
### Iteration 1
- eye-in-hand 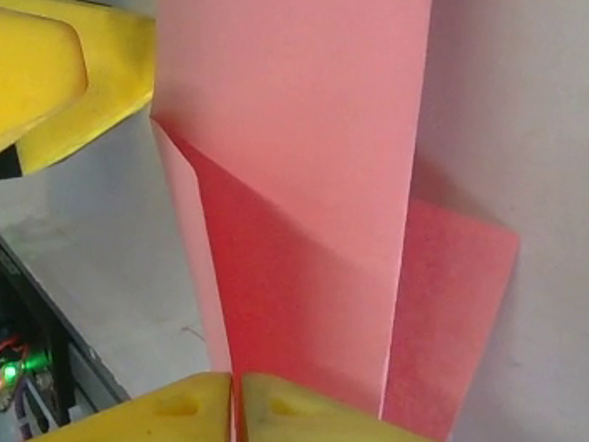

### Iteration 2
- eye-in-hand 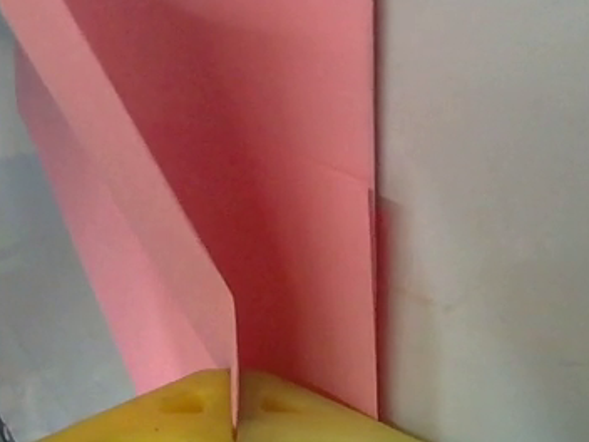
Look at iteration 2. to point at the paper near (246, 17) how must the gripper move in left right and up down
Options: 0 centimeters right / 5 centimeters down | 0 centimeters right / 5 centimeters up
0 centimeters right / 5 centimeters up

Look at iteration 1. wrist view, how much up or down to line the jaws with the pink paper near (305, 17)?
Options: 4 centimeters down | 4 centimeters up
4 centimeters up

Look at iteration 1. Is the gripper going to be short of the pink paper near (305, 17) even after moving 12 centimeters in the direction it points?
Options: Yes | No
No

